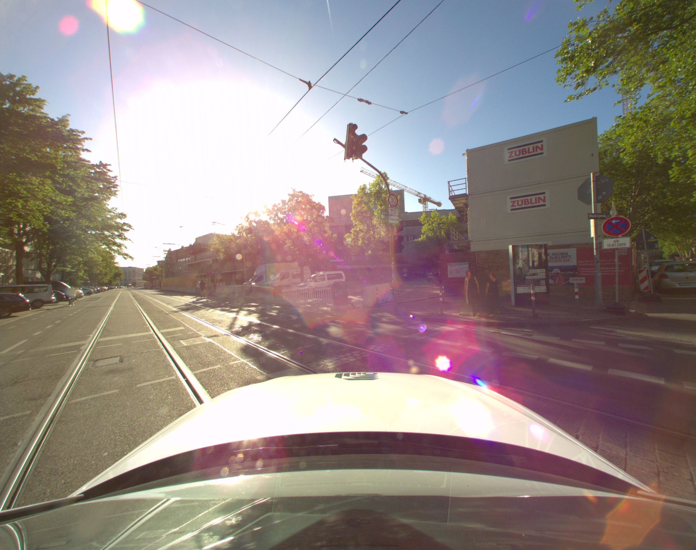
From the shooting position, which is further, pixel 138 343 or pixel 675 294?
pixel 675 294

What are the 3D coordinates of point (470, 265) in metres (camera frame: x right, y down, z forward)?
(6.70, -0.46, 14.89)

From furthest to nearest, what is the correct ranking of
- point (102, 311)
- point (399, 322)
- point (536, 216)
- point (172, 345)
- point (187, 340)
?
1. point (102, 311)
2. point (536, 216)
3. point (399, 322)
4. point (187, 340)
5. point (172, 345)

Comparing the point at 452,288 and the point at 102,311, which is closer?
the point at 452,288

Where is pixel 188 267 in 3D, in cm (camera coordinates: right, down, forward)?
(-4211, -150, 6691)

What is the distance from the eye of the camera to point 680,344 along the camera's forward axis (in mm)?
4879

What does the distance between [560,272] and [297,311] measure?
12793 mm

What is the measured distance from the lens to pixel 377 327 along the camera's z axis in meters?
7.81

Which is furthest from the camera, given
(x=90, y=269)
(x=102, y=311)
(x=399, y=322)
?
(x=90, y=269)

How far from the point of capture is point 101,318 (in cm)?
1319

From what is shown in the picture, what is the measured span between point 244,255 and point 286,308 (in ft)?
75.6

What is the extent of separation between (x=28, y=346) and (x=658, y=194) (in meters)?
60.5

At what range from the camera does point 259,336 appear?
23.8 ft

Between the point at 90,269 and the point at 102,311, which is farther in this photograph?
the point at 90,269

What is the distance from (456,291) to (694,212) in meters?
50.6

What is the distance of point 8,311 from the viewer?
636 inches

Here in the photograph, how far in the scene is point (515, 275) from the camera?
999 centimetres

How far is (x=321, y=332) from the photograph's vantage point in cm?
747

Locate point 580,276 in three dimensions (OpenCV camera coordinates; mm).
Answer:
(10511, 145, 12033)

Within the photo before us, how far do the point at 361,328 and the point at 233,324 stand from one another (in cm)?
486

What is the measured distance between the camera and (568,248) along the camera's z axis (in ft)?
40.4

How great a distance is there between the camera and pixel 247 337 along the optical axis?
23.6ft

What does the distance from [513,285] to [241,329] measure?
1008cm
